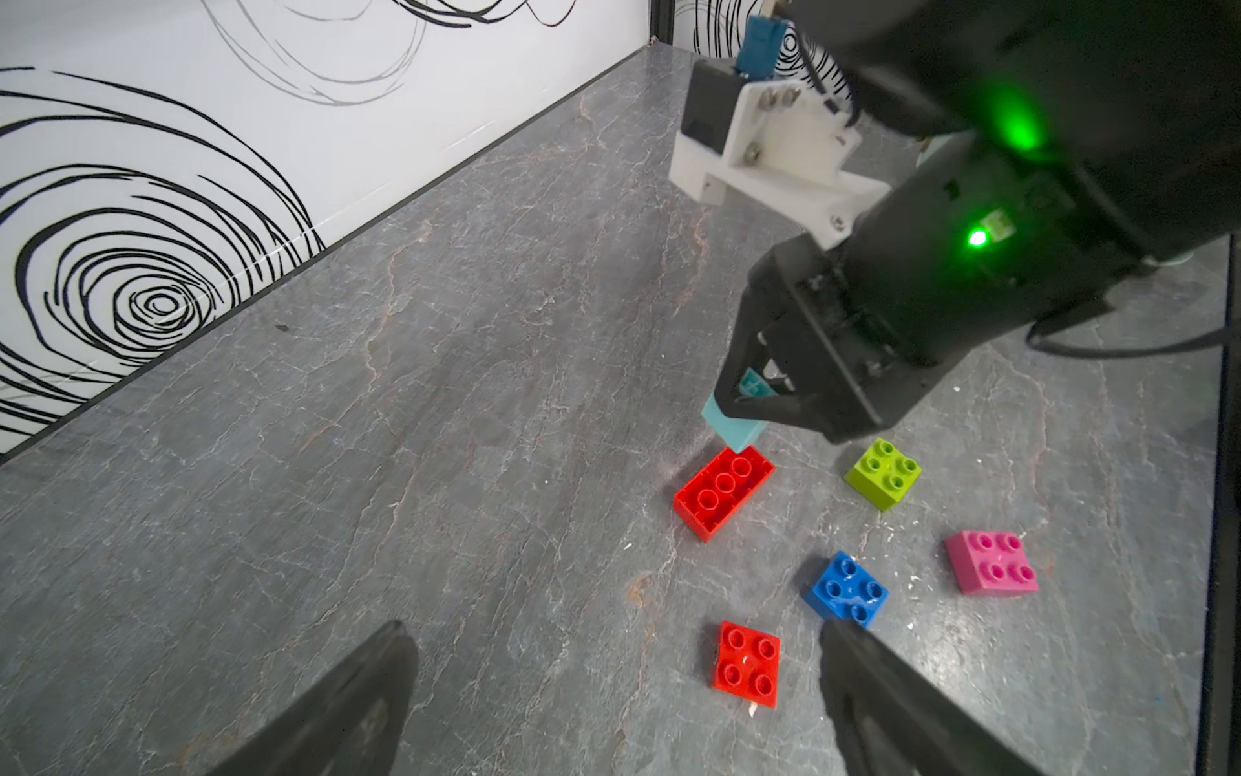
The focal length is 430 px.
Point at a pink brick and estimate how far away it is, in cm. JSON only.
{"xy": [993, 570], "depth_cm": 25.3}
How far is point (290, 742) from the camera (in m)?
0.062
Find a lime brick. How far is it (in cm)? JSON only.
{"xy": [885, 473], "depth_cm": 28.7}
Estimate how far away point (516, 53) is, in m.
0.552
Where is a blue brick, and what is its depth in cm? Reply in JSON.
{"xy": [847, 593], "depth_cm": 24.9}
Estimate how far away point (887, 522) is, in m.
0.289
